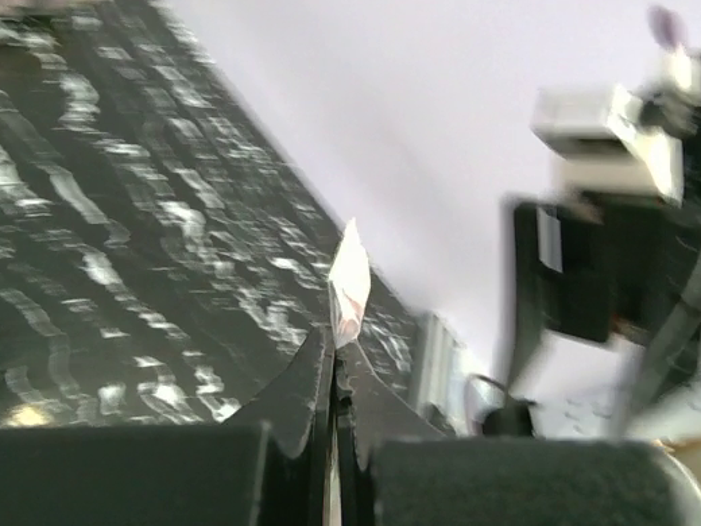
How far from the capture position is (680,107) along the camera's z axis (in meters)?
0.28

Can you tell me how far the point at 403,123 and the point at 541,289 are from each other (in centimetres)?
49.2

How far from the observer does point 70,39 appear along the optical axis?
51.4cm

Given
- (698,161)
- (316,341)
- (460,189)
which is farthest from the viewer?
(460,189)

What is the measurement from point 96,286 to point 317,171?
453 millimetres

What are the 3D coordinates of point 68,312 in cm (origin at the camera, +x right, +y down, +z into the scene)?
(-20.3, 3.5, 37.1)

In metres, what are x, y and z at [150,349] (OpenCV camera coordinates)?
(-0.159, 0.069, 0.411)

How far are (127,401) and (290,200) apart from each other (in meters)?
0.39

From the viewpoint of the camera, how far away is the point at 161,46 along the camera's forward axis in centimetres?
63.6

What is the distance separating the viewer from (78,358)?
35.9 centimetres

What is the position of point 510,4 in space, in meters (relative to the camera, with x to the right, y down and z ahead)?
(0.200, -0.323, 0.667)

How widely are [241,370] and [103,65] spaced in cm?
34.1

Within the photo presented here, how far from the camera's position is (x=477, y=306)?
0.89m

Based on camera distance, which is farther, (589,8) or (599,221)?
(589,8)

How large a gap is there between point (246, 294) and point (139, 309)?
133 millimetres

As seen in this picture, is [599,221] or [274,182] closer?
[599,221]

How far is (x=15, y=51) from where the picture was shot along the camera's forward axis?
45.0 centimetres

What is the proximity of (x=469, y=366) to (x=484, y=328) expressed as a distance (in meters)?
0.08

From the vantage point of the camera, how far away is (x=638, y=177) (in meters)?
0.27

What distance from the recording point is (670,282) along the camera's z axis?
25.9cm

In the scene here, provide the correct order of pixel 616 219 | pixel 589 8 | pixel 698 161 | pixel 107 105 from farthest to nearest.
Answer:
pixel 589 8
pixel 107 105
pixel 698 161
pixel 616 219

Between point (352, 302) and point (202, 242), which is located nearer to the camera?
point (352, 302)

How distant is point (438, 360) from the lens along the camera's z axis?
83.6 cm
